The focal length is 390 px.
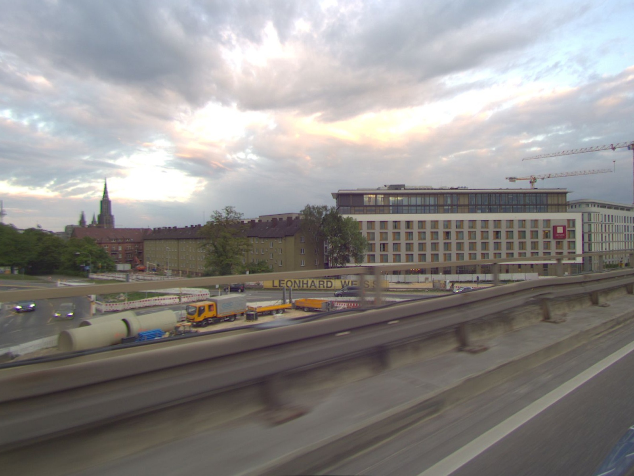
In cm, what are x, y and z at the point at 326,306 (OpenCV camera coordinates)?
(131, 879, 5247)

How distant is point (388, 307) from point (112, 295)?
43944 millimetres

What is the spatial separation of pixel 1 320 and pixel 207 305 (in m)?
25.1

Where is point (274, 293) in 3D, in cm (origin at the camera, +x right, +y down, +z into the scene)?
(-755, 951, 7029)

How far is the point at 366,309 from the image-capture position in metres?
55.7

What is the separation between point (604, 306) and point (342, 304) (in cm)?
4729

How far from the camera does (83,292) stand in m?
66.2

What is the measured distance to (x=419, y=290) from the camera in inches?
2951

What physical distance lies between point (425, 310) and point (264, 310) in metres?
21.6

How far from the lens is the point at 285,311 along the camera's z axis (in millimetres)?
53734

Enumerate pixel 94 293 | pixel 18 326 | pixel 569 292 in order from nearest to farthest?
pixel 569 292 < pixel 18 326 < pixel 94 293

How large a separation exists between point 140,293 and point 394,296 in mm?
42218

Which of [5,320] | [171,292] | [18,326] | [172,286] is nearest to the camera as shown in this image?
[18,326]

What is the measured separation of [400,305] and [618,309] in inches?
2084

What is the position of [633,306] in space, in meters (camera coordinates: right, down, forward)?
(5.96, 1.23, 7.27)

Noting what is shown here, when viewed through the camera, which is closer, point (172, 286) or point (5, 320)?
point (5, 320)

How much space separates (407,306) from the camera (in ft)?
188

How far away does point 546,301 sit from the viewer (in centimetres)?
624

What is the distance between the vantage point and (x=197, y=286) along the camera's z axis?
78.6 metres

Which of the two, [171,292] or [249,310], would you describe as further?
[171,292]

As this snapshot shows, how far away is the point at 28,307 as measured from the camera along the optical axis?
52.4 meters

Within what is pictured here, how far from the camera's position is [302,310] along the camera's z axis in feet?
178

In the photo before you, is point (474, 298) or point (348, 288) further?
point (348, 288)
